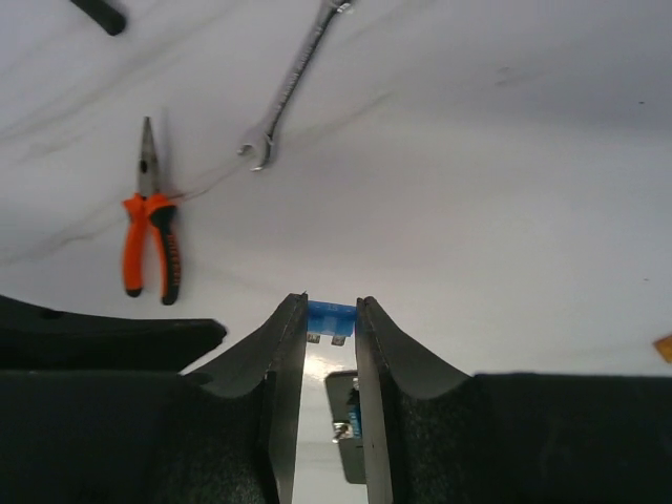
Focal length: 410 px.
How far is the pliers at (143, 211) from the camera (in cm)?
36.6
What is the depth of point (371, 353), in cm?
9.0
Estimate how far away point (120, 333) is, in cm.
18.9
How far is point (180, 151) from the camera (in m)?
0.355
